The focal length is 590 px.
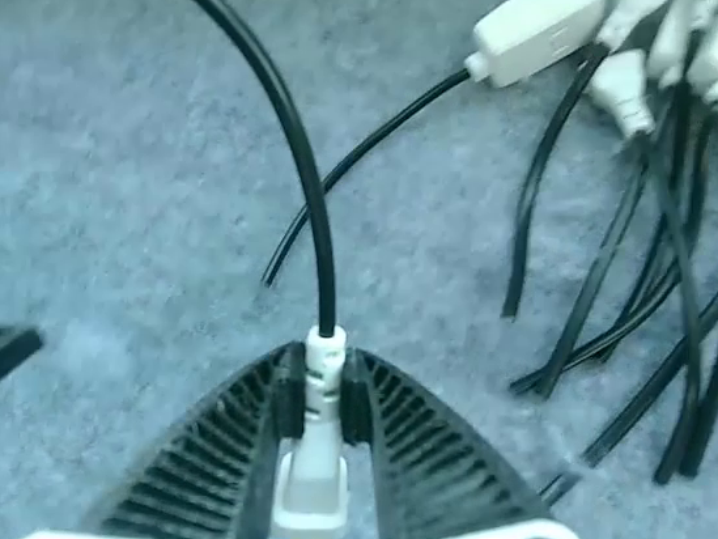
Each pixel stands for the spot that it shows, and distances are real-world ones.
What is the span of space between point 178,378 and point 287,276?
0.195ft

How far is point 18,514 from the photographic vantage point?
0.236 metres

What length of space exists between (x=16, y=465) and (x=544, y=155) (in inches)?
9.66

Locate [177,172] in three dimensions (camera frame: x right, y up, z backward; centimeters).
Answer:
(-8.4, 4.5, -27.4)

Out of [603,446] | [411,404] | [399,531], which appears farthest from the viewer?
[603,446]

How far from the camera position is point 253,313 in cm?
24.3

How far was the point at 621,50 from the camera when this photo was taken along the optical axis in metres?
0.238

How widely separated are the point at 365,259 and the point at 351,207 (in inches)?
0.98

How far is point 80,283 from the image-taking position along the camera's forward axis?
26.6 cm

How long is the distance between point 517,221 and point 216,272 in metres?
0.126

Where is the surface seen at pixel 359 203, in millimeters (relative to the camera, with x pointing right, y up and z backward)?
(0, 28, -249)

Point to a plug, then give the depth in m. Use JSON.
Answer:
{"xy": [315, 471], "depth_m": 0.127}

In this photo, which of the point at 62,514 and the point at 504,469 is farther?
the point at 62,514

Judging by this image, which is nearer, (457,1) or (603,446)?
(603,446)

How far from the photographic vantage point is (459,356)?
21.9 cm

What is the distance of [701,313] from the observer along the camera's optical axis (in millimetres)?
200

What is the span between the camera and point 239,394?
11.2 cm

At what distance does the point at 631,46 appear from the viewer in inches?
9.39
